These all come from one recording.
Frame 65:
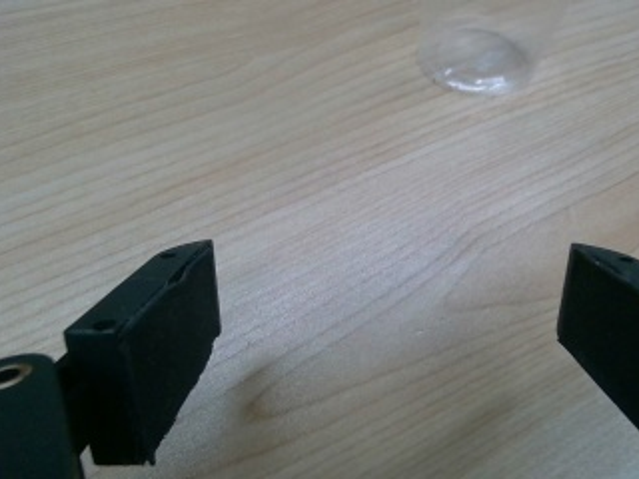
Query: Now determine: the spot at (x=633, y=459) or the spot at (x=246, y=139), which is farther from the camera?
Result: the spot at (x=246, y=139)
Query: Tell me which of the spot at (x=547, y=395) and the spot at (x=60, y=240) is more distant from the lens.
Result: the spot at (x=60, y=240)
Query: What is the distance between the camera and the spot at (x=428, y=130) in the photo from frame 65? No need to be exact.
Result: 16cm
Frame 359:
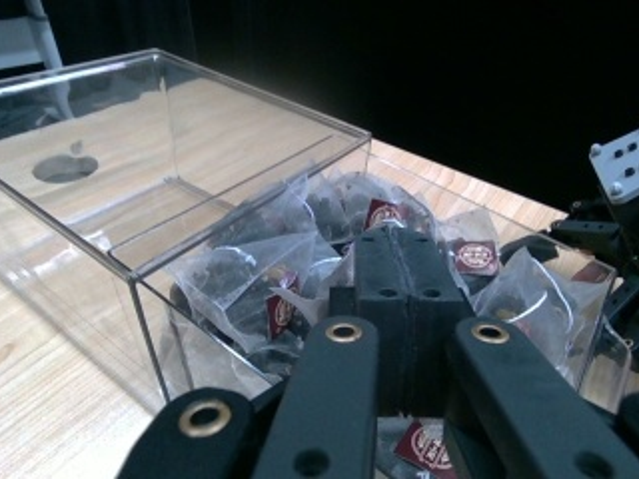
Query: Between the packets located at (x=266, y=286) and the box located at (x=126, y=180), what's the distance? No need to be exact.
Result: 25cm
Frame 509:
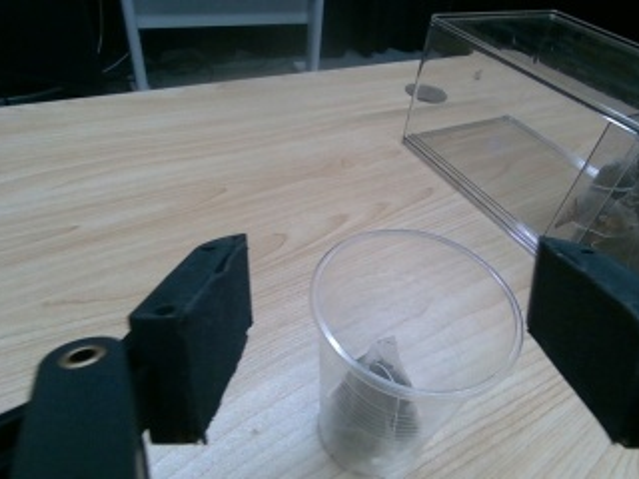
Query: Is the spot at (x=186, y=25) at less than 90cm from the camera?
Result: no
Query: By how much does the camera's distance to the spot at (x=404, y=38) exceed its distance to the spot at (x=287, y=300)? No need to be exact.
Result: 203cm
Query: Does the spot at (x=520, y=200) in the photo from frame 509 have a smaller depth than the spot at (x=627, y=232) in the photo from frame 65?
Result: no
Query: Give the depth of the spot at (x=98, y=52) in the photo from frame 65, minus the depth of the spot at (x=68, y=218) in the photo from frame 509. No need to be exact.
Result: -10cm
